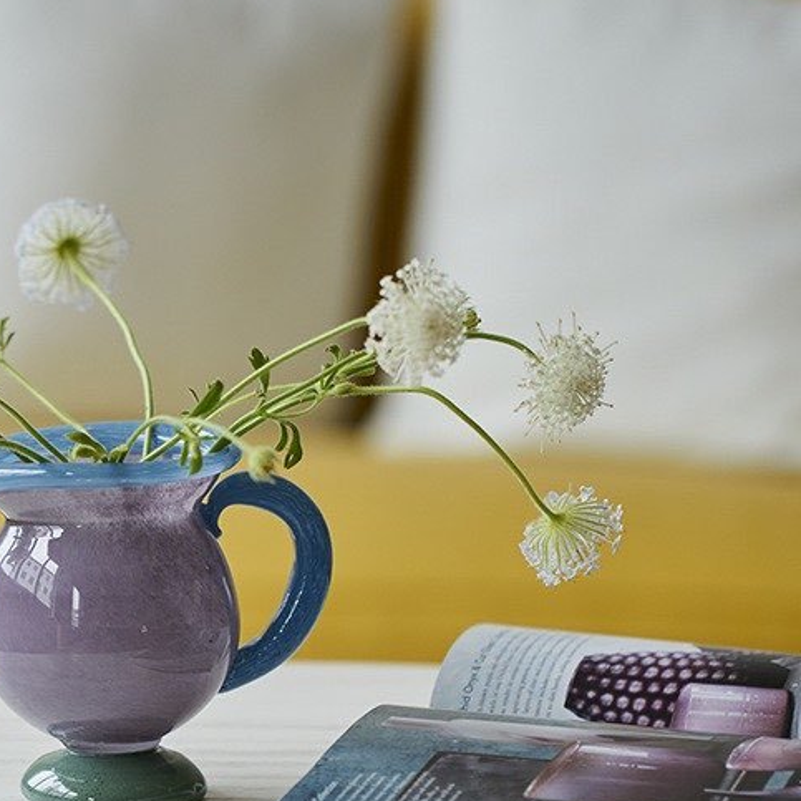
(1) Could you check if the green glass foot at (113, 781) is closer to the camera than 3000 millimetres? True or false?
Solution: True
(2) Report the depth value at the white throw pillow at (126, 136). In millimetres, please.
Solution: ~2511 millimetres
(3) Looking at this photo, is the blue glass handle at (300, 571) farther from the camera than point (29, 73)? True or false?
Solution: False
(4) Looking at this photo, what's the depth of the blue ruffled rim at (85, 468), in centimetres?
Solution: ~121.5 centimetres
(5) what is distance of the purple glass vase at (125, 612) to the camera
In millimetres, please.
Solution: ~1214 millimetres
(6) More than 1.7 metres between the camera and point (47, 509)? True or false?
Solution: False
